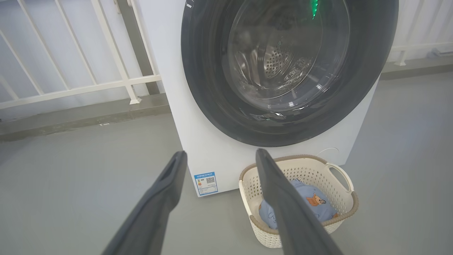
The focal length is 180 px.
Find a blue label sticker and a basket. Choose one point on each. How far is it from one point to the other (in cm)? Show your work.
Blue label sticker: pixel (205, 179), depth ≈ 55.1 cm
Basket: pixel (305, 166), depth ≈ 57.3 cm
Offset across the image ≈ 32.5 cm
Depth offset = 57.3 - 55.1 = 2.2 cm
Total distance = sqrt(offset across the image^2 + depth offset^2) = sqrt(32.5^2 + 2.2^2) = 32.6 cm
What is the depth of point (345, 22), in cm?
39.0
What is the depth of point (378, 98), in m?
1.111
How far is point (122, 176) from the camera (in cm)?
73.0
